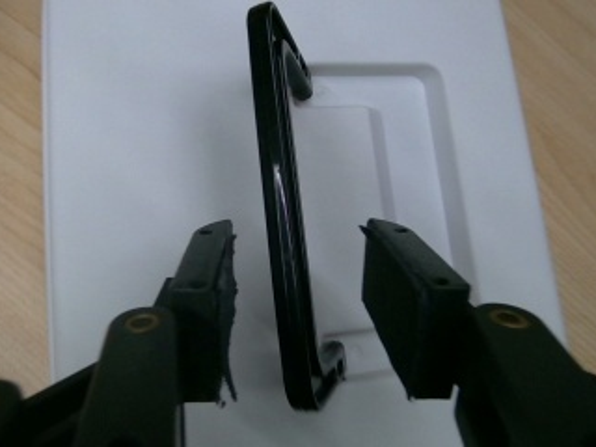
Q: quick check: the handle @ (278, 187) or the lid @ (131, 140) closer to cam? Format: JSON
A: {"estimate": "handle"}
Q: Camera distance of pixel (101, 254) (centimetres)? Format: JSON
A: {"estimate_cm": 13.4}
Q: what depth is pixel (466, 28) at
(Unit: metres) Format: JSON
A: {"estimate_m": 0.178}
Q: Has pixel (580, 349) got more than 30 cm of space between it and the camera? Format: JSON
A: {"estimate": false}
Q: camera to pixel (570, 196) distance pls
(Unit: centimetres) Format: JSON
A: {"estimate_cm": 19.3}
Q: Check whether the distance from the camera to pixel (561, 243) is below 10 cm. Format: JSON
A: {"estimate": false}
